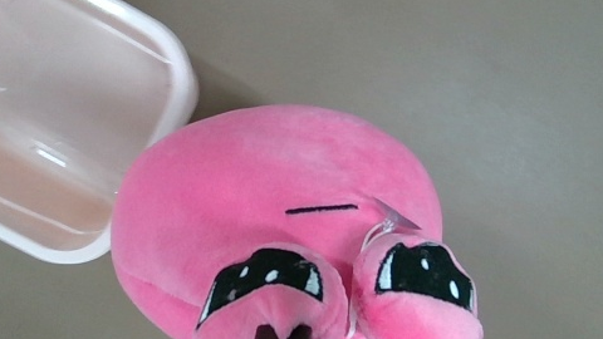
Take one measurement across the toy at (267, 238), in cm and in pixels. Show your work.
Physical size: about 16.0 cm
Opposite edges: (112, 233), (443, 245)
Size in the image = sqrt((443 - 112)^2 + (245 - 233)^2) = 331 px
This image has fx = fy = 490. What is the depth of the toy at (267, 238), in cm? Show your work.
Distance from the camera = focal length * physical size / size in the image = 490 * 16.0 / 331 = 23.7 cm
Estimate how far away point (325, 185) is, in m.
0.23
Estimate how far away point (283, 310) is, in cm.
16.7
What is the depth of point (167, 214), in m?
0.23
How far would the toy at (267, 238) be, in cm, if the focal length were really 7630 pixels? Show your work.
Distance from the camera = focal length * physical size / size in the image = 7630 * 16.0 / 331 = 368.8 cm
